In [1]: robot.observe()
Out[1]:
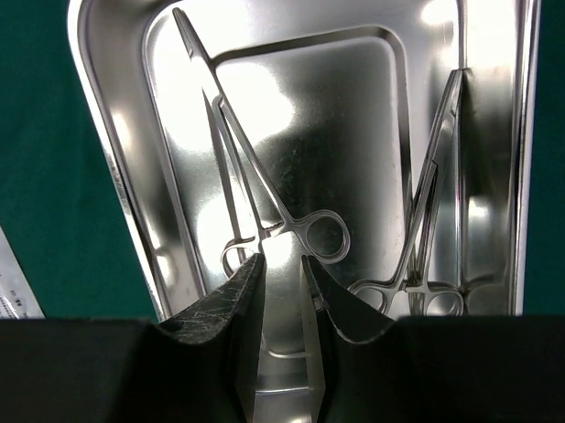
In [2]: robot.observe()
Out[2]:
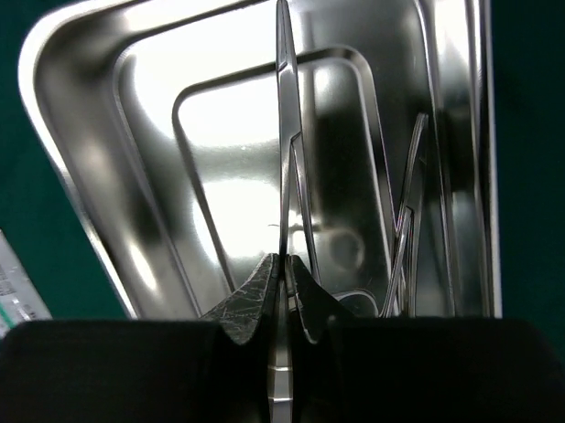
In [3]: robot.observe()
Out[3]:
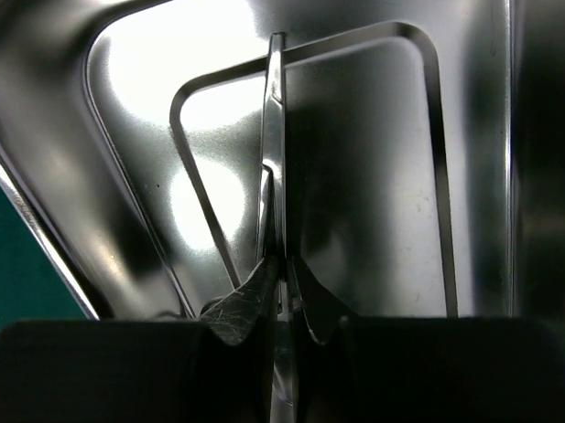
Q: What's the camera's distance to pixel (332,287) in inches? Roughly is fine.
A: 6 inches from the camera.
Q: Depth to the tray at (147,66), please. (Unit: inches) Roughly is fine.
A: About 5 inches from the camera.
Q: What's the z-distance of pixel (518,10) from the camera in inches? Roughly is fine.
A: The depth is 4 inches.
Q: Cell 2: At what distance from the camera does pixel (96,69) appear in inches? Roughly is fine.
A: That's 6 inches.
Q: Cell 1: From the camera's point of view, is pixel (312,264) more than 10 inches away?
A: no
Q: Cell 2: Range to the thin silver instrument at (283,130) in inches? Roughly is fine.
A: It's roughly 6 inches from the lens.
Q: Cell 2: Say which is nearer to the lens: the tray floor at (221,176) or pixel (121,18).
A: The nearer one is pixel (121,18).
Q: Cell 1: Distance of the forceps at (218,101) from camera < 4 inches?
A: no
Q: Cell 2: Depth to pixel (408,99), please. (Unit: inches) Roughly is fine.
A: The camera is 6 inches from pixel (408,99).
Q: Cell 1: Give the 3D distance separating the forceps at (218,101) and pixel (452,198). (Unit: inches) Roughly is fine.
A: I'd say 5 inches.
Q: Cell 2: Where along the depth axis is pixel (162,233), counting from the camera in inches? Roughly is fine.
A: It's 8 inches away.
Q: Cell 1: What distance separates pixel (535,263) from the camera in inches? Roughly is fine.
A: Somewhere near 8 inches.
